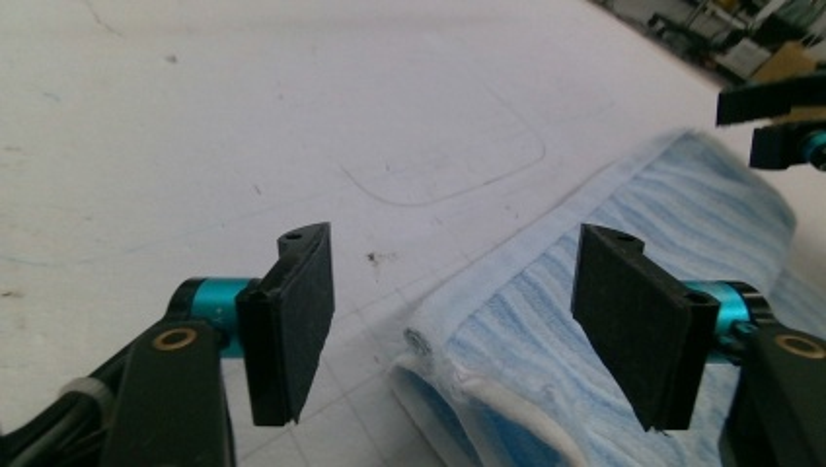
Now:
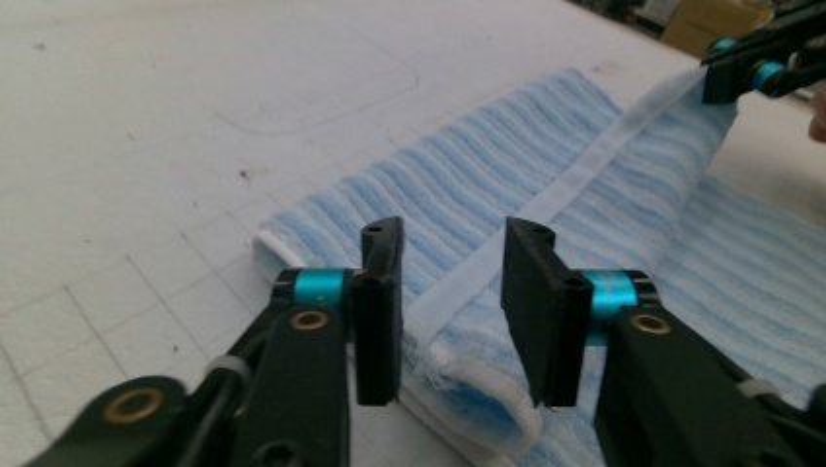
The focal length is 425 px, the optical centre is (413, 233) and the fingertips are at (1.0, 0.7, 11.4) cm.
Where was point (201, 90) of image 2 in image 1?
[328, 135]
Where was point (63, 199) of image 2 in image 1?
[188, 267]
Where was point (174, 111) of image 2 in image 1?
[301, 161]
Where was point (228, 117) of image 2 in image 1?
[355, 176]
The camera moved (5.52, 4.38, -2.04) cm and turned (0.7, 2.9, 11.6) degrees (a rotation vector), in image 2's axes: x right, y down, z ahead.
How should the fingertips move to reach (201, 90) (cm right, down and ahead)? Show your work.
Match in image 1: (328, 135)
Lens distortion: small
With the camera's turn undone = (328, 135) rotated by (-0.7, -2.9, -11.6) degrees = (288, 161)
Disparity in x = 288 - 201 = 87 px
Pixels from centre = 288 - 413 = -125 px
Depth = (focal length * move right - pixels from centre * move ahead) / disparity = (425 * 5.52 - (-125) * (-2.04)) / 87 = (2346 - 255) / 87 = 2091 / 87 = 24.0 cm
Right of the camera = (x - centre x) * depth / focal length = (201 - 413) * 24.0 / 425 = -12.0 cm
Down from the camera = (y - centre y) * depth / focal length = (90 - 233) * 24.0 / 425 = -8.1 cm
From the fingertips = (right, down, depth) - fingertips = (-12.0, -8.1, 24.0) - (1.0, 0.7, 11.4) = (-13.0, -8.8, 12.6) cm
Would the fingertips close on that exact spot? no
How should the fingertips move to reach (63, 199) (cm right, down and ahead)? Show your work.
Match in image 1: (188, 267)
Lens distortion: small
With the camera's turn undone = (188, 267) rotated by (-0.7, -2.9, -11.6) degrees = (172, 321)
Disparity in y = 321 - 199 = 122 px
Pixels from centre = 321 - 233 = 88 px
Depth = (focal length * move down - pixels from centre * move ahead) / disparity = (425 * 4.38 - 88 * (-2.04)) / 122 = (1861.5 - (-179.52)) / 122 = 2041.02 / 122 = 16.7 cm
Right of the camera ~ -13.9 cm
Down from the camera ~ -1.4 cm
From the fingertips = (right, down, depth) - fingertips = (-13.9, -1.4, 16.7) - (1.0, 0.7, 11.4) = (-14.9, -2.1, 5.3) cm
Would the fingertips close on that exact spot? no
